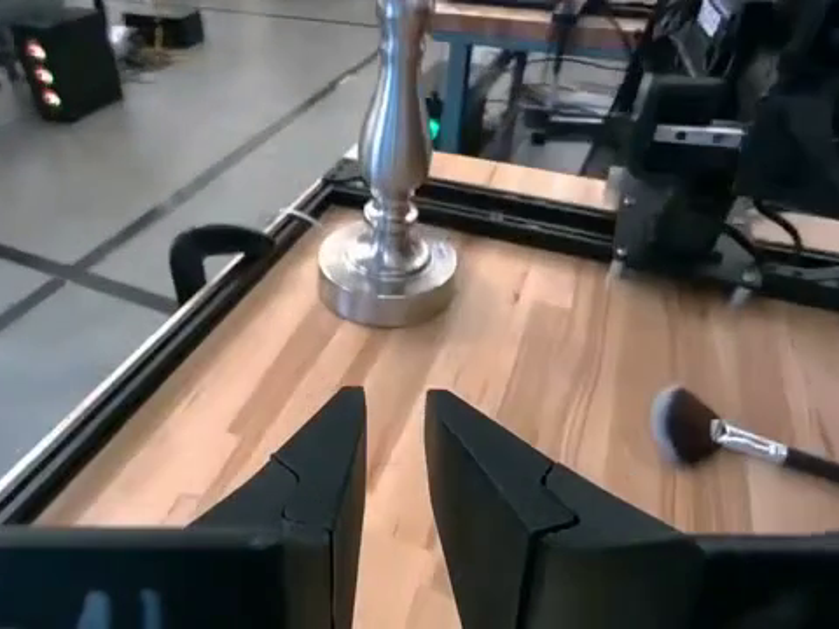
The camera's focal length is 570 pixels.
**Question:** In a left-to-right scan of the image, is the silver ferrule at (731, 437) met after or before the midpoint?
A: after B: before
**Answer:** A

**Question:** Which edge of the photo, right or left, is the silver ferrule nearer to?
A: right B: left
**Answer:** A

